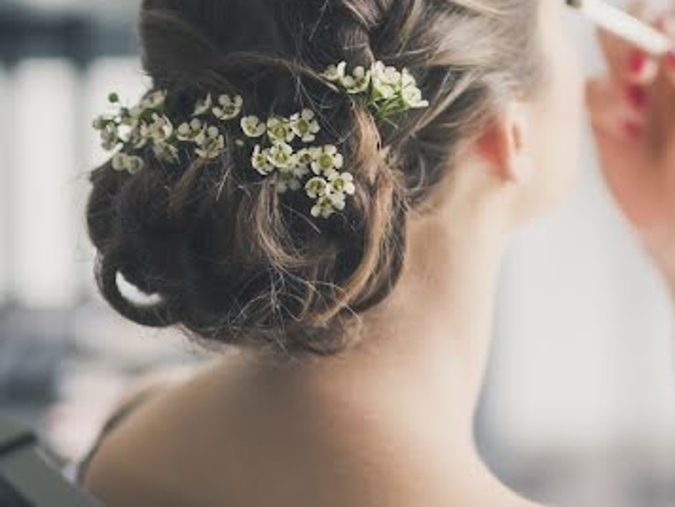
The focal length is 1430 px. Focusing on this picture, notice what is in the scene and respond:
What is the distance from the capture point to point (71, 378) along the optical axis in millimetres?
1782

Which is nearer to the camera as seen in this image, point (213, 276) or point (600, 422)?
point (213, 276)

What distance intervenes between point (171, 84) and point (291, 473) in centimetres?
24

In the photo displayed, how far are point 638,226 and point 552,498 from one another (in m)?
2.41

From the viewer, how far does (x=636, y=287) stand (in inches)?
139

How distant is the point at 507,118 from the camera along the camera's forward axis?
2.92ft

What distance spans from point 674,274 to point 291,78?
41cm

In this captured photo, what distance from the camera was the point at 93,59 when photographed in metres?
2.65

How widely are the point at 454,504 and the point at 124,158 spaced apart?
0.91 ft

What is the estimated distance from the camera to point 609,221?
3539 millimetres

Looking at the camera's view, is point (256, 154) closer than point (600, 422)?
Yes

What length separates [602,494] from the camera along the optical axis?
3504mm

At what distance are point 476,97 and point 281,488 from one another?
263 mm

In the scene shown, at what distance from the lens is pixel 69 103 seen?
359 cm

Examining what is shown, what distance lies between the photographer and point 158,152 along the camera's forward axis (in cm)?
84

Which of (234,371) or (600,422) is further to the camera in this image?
(600,422)

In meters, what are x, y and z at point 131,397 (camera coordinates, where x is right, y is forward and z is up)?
(-0.14, 1.02, -0.10)

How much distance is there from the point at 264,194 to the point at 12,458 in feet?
0.63

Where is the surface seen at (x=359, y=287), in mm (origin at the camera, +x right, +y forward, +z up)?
(13, 830, -20)

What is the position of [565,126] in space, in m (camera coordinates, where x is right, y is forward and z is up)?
(0.16, 0.97, 0.09)

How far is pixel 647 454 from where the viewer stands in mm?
3523
